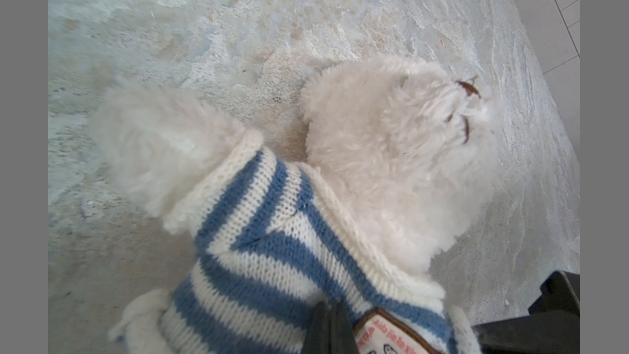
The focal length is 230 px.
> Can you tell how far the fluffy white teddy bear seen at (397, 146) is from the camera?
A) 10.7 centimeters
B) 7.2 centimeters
A)
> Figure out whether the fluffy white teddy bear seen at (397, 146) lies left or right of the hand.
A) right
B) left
A)
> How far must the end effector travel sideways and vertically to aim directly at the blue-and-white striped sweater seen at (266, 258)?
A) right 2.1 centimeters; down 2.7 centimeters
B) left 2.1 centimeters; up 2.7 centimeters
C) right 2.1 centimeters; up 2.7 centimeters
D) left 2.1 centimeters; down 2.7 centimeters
B)
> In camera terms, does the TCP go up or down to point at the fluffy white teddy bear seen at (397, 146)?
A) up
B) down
A)
